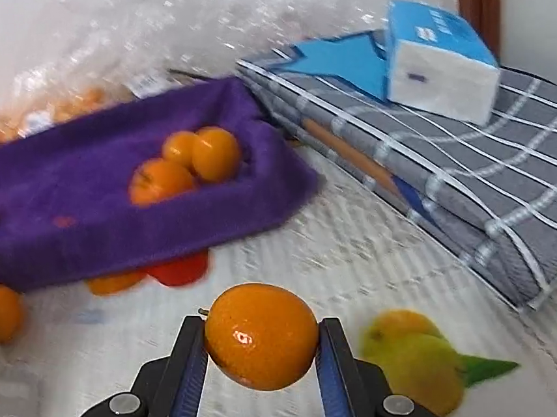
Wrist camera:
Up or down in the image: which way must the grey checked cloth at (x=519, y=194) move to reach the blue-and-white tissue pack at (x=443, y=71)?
up
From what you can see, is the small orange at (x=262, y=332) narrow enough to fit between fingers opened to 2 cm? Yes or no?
No.
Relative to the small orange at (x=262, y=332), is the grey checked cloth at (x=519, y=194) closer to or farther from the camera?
farther
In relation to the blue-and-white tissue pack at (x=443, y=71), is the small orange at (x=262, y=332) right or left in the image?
left
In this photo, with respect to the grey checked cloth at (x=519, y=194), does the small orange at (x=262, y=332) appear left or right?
left
